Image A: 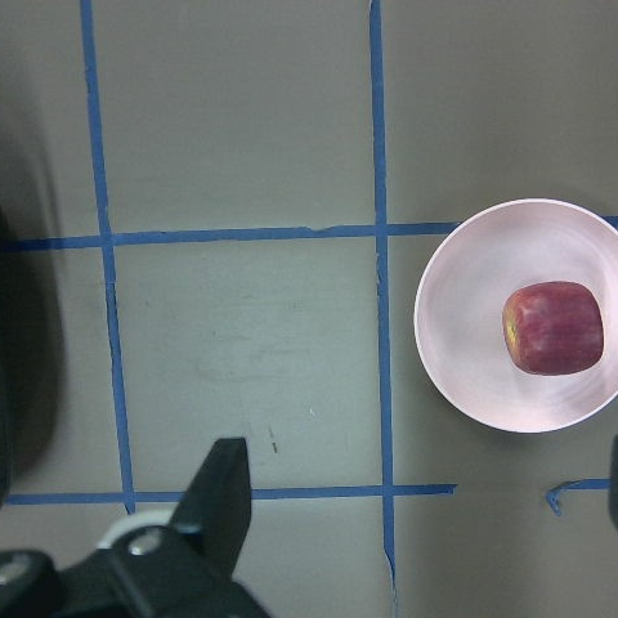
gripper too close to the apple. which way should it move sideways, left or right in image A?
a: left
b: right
a
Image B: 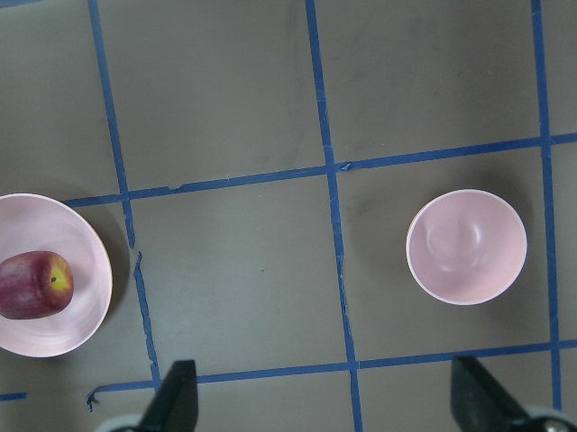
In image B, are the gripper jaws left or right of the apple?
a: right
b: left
a
